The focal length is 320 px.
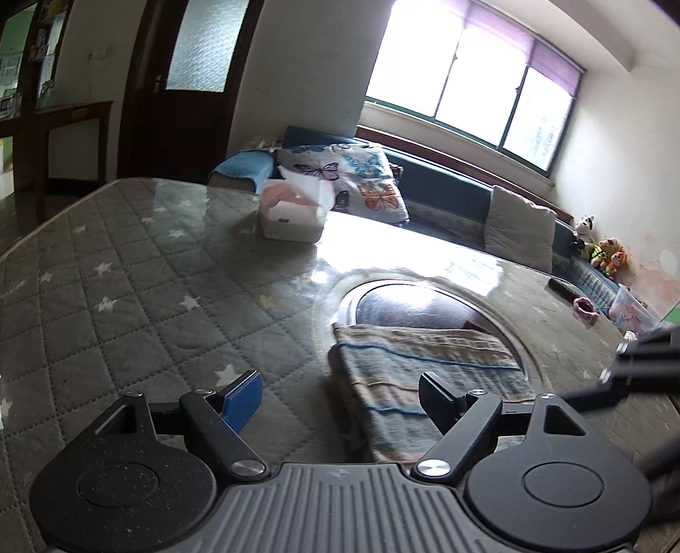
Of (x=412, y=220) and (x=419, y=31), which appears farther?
(x=419, y=31)

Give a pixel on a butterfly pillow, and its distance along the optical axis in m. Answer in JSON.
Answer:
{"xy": [361, 178], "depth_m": 1.571}

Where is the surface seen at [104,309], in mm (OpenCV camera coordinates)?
(-222, 26, 240)

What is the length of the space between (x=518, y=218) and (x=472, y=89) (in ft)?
4.43

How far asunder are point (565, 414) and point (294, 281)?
1.061 ft

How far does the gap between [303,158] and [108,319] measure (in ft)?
4.75

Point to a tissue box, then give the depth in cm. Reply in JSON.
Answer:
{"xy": [292, 217], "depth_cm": 43.6}

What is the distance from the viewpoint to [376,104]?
228.2 centimetres

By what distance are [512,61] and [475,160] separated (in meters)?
1.12

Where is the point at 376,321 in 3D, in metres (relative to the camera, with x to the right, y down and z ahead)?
(0.039, 0.048, 0.342)

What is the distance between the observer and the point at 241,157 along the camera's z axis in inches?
53.62

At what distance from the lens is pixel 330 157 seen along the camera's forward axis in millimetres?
1572

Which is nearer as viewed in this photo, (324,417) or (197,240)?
(324,417)

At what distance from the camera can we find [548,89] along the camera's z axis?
7.229 feet

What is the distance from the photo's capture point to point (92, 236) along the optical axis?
0.33 metres

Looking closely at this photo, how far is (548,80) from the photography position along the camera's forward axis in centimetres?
215.5

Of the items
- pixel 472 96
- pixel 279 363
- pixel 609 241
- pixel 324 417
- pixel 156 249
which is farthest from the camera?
pixel 472 96

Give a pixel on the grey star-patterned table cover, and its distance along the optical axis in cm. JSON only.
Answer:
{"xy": [125, 277], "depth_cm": 28.6}

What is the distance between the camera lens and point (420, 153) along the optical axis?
214.0cm

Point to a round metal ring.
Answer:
(425,294)

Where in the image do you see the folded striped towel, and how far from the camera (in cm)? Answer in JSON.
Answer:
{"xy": [408, 371], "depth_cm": 24.9}

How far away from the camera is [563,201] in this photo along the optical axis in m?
2.44
